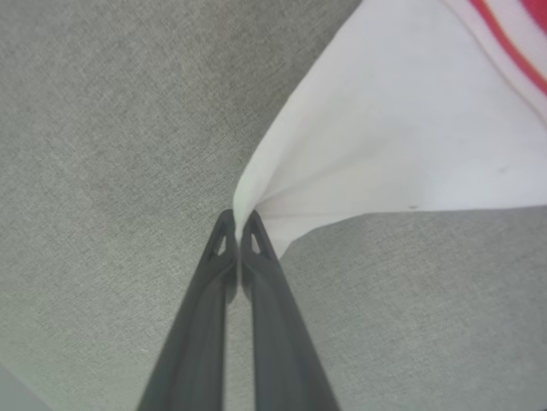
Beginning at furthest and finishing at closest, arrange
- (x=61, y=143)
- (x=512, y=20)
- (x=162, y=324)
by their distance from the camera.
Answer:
(x=162, y=324), (x=61, y=143), (x=512, y=20)

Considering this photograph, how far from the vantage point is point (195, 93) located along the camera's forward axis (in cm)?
12.4

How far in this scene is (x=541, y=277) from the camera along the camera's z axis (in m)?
0.144

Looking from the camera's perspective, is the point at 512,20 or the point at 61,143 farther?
the point at 61,143

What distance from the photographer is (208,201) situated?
5.56 inches

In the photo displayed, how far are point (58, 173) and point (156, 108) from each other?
0.073 m

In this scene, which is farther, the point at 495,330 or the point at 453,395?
the point at 453,395

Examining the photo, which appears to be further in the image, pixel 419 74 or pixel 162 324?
pixel 162 324

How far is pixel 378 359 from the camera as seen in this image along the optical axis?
0.559 ft

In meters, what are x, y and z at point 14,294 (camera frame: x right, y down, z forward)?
(-0.189, 0.065, 0.184)

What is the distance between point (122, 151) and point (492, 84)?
0.173 metres

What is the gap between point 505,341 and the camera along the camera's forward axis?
161 mm

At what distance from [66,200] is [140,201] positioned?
0.157ft

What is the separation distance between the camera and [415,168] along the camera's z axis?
13.3cm

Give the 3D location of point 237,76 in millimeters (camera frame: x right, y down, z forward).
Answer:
(-16, -57, 121)

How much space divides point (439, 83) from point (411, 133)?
0.023 meters

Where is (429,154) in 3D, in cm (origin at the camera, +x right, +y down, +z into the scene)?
(7.1, -2.3, 13.1)

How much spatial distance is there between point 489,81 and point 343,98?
0.199ft

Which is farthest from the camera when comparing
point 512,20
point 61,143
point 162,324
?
point 162,324

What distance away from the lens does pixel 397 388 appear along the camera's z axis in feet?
0.594

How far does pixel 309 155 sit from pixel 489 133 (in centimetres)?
7.9

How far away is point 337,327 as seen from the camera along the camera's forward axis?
6.39 inches

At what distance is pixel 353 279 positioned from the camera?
150 millimetres
